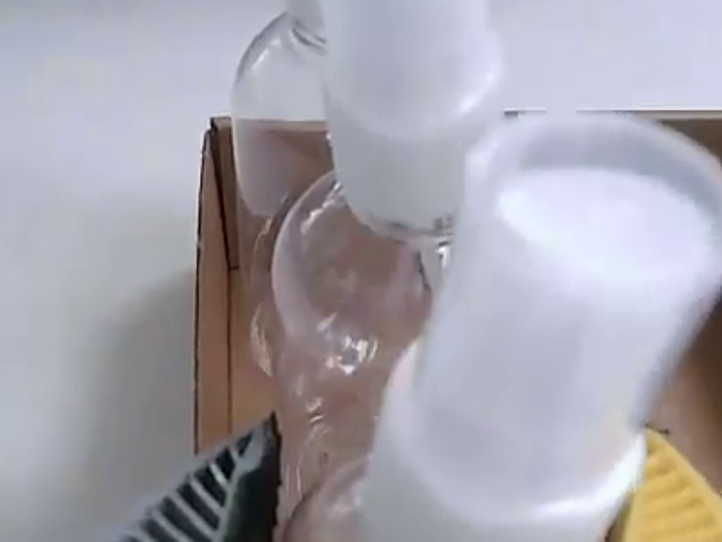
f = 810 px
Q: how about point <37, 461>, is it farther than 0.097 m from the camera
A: Yes
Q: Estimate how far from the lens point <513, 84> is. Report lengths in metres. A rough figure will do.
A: 0.35 m
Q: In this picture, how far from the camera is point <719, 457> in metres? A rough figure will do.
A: 0.23 m
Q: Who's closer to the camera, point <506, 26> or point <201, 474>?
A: Point <201, 474>
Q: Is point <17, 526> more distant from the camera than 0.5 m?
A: No
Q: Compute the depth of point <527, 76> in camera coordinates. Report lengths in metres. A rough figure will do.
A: 0.35 m
